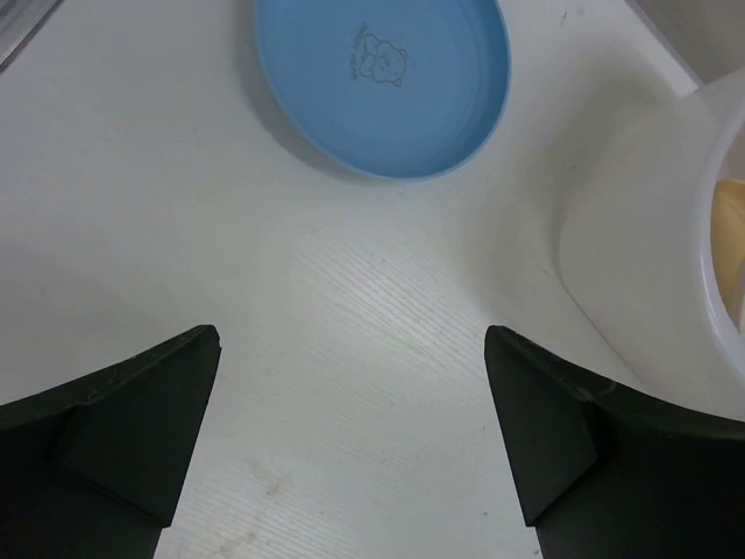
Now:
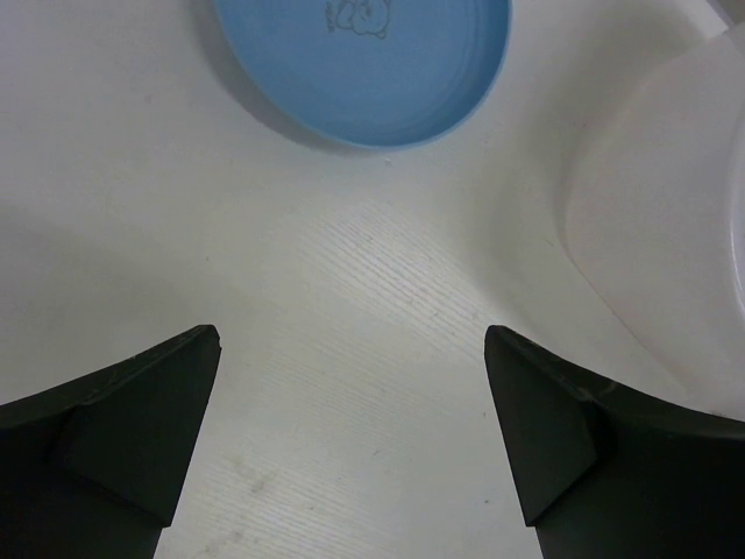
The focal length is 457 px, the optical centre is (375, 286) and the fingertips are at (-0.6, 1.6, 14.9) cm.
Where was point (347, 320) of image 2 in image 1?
[359, 334]
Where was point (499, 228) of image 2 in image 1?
[499, 256]
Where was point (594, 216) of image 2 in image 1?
[585, 246]
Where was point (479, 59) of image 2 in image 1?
[482, 107]
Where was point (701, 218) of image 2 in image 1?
[678, 246]
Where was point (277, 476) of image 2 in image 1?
[291, 480]
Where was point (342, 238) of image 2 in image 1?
[358, 258]
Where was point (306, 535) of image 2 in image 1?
[316, 539]
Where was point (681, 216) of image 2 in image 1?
[661, 244]
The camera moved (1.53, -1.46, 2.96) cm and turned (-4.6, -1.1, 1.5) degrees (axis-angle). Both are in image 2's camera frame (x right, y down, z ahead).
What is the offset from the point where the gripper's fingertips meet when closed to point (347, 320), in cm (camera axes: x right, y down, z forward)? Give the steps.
Match in image 1: (359, 334)
Lens distortion: small
Corrected for the turn = (359, 334) rotated by (4.6, 1.1, -1.5) degrees = (369, 297)
Disparity in y = 297 − 320 = -23 px
Pixels from centre = 297 − 286 = 11 px
Depth = (focal length × move down − pixels from centre × move ahead) ÷ disparity = (457 × (-1.46) − 11 × 2.96) ÷ (-23) = (-667.22 − 32.56) ÷ (-23) = -699.78 ÷ (-23) = 30.4 cm
Right of the camera = (x − centre x) × depth ÷ focal length = (347 − 375) × 30.4 ÷ 457 = -1.9 cm
Down from the camera = (y − centre y) × depth ÷ focal length = (320 − 286) × 30.4 ÷ 457 = 2.3 cm
From the fingertips = (right, down, depth) − fingertips = (-1.9, 2.3, 30.4) − (-0.6, 1.6, 14.9) = (-1.3, 0.7, 15.5) cm
Between the fingers? no
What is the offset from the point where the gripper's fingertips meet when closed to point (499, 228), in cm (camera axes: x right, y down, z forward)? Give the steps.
Match in image 1: (499, 256)
Lens distortion: small
Corrected for the turn = (499, 256) rotated by (4.6, 1.1, -1.5) degrees = (508, 215)
Disparity in y = 215 − 228 = -13 px
Pixels from centre = 215 − 286 = -71 px
Depth = (focal length × move down − pixels from centre × move ahead) ÷ disparity = (457 × (-1.46) − (-71) × 2.96) ÷ (-13) = (-667.22 − (-210.16)) ÷ (-13) = -457.06 ÷ (-13) = 35.2 cm
Right of the camera = (x − centre x) × depth ÷ focal length = (499 − 375) × 35.2 ÷ 457 = 9.6 cm
Down from the camera = (y − centre y) × depth ÷ focal length = (228 − 286) × 35.2 ÷ 457 = -4.5 cm
From the fingertips = (right, down, depth) − fingertips = (9.6, -4.5, 35.2) − (-0.6, 1.6, 14.9) = (10.2, -6.1, 20.3) cm
Between the fingers? no
